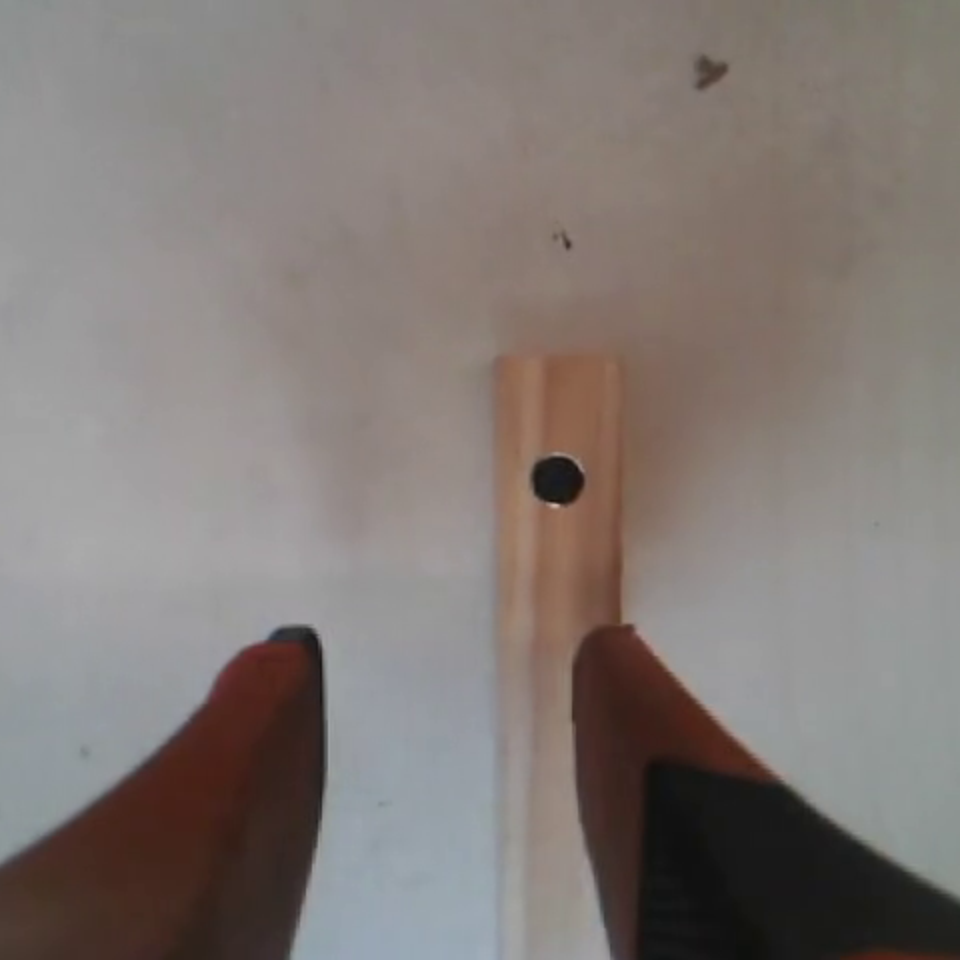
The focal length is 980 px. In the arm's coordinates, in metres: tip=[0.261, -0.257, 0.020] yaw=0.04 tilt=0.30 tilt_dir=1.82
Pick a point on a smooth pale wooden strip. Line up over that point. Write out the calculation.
Smooth pale wooden strip: pixel (557, 401)
Where the gripper would land: (468, 632)
Offset right in the picture: about 0.012 m
Offset up in the picture: about 0.036 m
Picture right, in the arm's axes = (cos(yaw), sin(yaw)) = (cos(0.04), sin(0.04)) = (0.999, 0.040)
Picture up, in the arm's axes = (-sin(yaw), cos(yaw)) = (-0.040, 0.999)
Move = offset right * picture right + offset up * picture up = 0.012 * (0.999, 0.040) + 0.036 * (-0.040, 0.999) = (0.011, 0.036) m
New position = tip + move = (0.261, -0.257) + (0.011, 0.036) = (0.272, -0.221) m
Length of the move = sqrt(0.011^2 + 0.036^2) = 0.038 m
Already lined up (within 0.02 m)? 0.038 >= 0.02, so no
